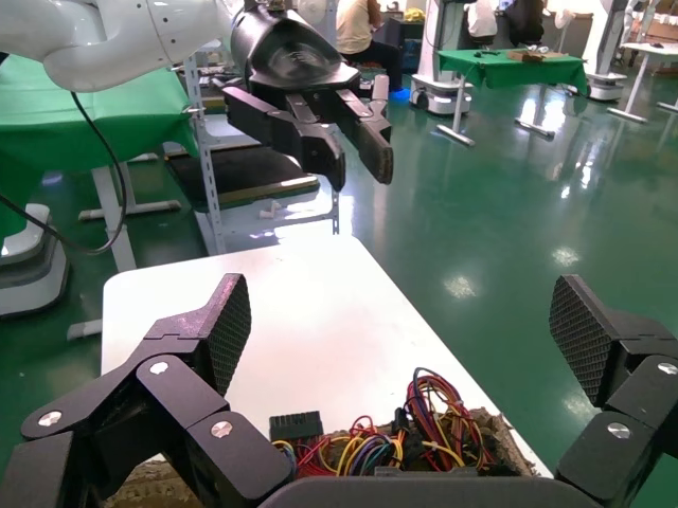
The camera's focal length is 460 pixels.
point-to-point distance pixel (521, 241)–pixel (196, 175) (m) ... 1.65
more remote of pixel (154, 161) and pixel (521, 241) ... pixel (154, 161)
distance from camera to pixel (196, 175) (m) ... 1.95
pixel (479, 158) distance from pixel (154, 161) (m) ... 2.29
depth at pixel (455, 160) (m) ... 3.37
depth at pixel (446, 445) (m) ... 0.35
